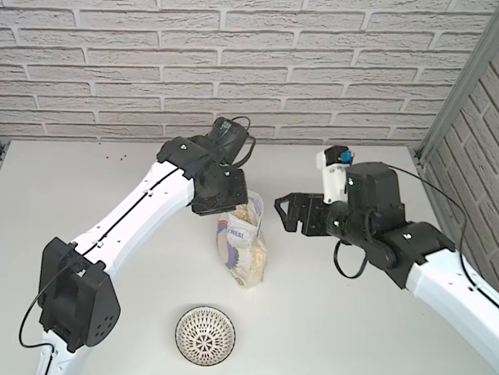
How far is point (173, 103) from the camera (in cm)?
114.2
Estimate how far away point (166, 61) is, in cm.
104.5
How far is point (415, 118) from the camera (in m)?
1.177
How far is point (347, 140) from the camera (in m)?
1.238
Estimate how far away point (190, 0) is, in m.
0.936
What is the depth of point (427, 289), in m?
0.535
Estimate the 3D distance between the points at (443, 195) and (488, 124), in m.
0.247
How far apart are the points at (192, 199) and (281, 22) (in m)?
0.538
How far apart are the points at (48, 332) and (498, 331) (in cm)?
51.6
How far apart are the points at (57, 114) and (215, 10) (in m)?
0.489
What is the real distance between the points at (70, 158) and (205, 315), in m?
0.590
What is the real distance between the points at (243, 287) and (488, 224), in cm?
57.0
